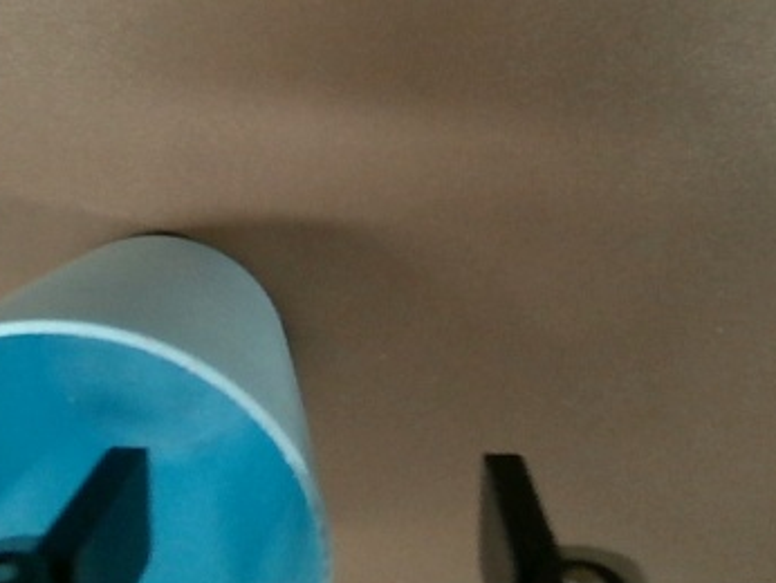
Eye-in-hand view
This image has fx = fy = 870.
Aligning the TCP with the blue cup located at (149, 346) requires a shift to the left.
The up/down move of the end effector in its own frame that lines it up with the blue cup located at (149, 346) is 0.046m up.
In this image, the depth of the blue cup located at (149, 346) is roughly 0.114m.
